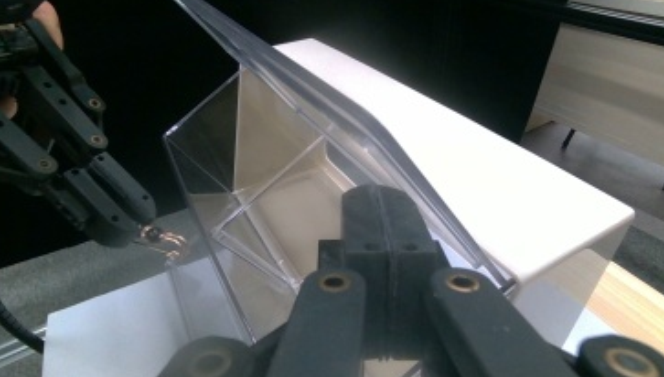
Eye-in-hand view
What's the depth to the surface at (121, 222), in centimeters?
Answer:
about 17.8cm
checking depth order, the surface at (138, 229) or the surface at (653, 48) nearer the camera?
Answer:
the surface at (138, 229)
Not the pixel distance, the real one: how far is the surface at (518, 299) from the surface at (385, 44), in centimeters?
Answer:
about 126.2cm
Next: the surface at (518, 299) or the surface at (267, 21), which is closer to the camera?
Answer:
the surface at (518, 299)
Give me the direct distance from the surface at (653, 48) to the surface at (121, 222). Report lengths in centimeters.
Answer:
about 153.2cm
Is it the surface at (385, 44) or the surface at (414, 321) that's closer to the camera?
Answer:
the surface at (414, 321)
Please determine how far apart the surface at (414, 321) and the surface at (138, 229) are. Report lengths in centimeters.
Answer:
about 14.8cm
